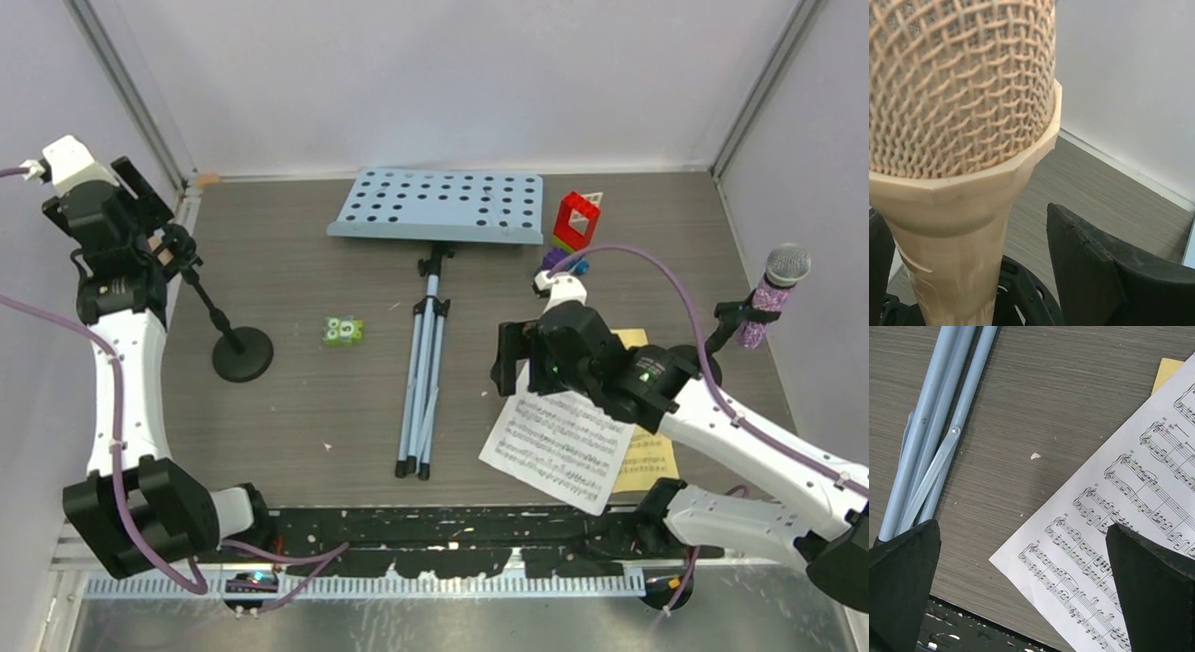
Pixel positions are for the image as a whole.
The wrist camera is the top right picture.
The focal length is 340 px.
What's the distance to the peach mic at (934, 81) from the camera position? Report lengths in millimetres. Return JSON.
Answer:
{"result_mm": 53}
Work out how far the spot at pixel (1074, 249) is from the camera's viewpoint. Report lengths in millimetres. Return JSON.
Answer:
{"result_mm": 109}
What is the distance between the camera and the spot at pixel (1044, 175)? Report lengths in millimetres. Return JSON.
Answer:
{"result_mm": 562}
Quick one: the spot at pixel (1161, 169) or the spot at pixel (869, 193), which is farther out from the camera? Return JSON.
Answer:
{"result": "spot at pixel (1161, 169)"}
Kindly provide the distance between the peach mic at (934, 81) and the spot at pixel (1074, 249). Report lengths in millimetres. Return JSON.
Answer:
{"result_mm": 74}
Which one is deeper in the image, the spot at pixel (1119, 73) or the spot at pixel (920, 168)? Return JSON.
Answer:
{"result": "spot at pixel (1119, 73)"}
